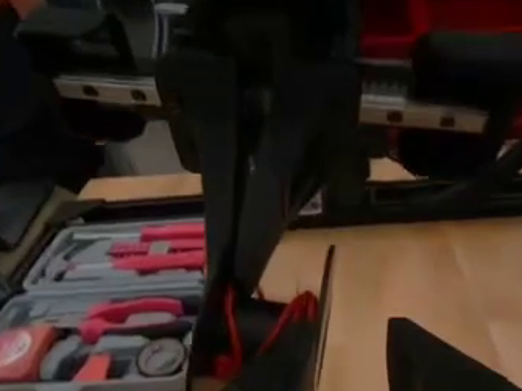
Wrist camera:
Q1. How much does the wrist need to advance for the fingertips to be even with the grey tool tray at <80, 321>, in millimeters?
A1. 328 millimeters or so.

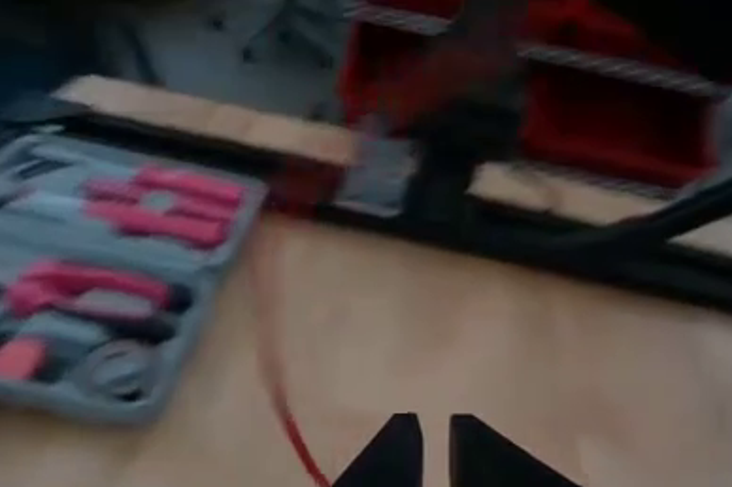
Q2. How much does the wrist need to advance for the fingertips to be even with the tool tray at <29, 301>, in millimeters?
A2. 258 millimeters or so.

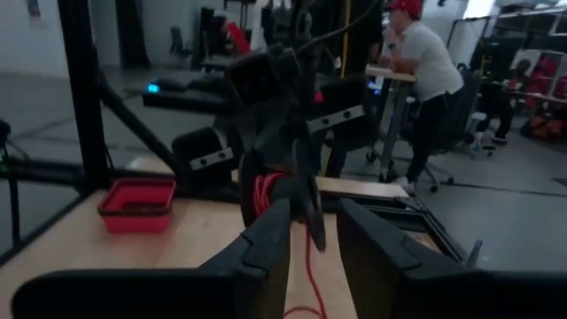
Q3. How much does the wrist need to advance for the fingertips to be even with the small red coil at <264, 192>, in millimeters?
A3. 79 millimeters or so.

